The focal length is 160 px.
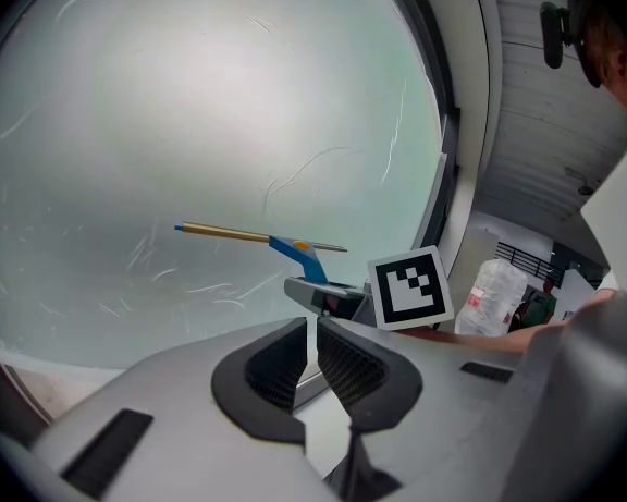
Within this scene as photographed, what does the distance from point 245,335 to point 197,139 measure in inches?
7.93

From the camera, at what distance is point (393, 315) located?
129 millimetres

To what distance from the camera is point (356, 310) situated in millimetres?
160

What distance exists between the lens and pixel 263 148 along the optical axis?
194 mm

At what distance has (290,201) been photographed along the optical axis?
25.9cm

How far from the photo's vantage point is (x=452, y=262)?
1.607 metres

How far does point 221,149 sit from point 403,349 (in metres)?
0.243

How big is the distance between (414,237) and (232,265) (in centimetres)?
115.1

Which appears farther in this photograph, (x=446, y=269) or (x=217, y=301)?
(x=446, y=269)

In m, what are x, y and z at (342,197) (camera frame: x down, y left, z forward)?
(-0.116, -0.063, 0.345)

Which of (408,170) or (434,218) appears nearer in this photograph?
(408,170)

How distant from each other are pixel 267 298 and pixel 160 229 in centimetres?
21.6

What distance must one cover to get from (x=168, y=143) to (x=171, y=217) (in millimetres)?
83

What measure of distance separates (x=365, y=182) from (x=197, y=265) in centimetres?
39.4

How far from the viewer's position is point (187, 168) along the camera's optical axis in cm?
14.4

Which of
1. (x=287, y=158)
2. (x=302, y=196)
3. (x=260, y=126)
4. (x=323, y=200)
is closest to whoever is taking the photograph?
(x=260, y=126)

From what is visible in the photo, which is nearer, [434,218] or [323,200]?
[323,200]

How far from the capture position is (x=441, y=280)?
11.9 cm

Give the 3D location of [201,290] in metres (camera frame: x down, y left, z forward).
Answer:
(0.059, 0.161, 0.210)

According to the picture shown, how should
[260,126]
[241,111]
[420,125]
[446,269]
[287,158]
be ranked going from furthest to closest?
[446,269] > [420,125] > [287,158] > [260,126] > [241,111]

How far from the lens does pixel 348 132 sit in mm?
284

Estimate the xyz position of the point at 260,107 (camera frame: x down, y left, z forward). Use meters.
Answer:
(-0.187, 0.068, 0.165)

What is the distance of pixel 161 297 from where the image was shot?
17.0 cm
